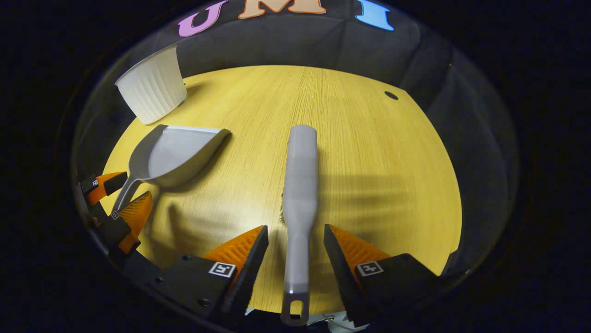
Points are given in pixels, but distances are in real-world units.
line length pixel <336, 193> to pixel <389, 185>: 10.2 cm
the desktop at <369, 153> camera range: 24.6 cm
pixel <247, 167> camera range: 22.7 cm
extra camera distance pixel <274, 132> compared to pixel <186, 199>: 5.5 cm
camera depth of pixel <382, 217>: 20.0 cm
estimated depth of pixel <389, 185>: 22.2 cm
